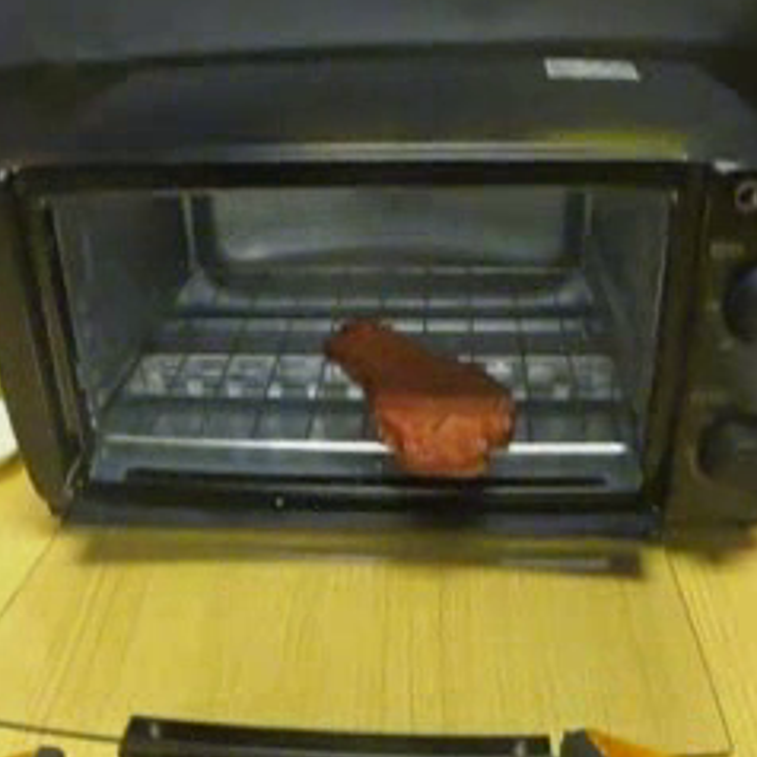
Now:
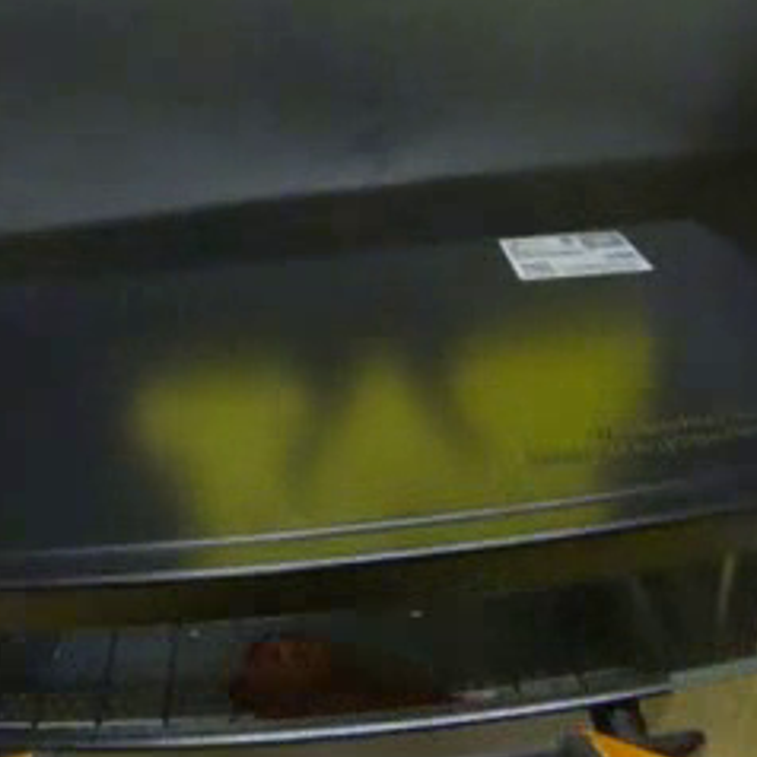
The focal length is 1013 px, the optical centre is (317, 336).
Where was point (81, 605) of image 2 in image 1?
[256, 173]
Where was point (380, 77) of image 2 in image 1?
out of view
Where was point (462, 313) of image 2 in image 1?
[502, 90]
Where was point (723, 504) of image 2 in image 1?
[607, 153]
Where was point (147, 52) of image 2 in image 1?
out of view
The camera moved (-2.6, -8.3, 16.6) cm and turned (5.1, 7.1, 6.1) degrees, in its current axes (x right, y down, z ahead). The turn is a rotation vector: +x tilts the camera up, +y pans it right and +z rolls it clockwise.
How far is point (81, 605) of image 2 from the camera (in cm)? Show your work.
Same point in image 1: (256, 173)
Lens distortion: too large to triangulate
Depth by eye ≈ 17.5 cm
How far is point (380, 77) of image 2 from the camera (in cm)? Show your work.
Same point in image 1: out of view, so can't triangulate
Depth by eye ≈ 50.0 cm
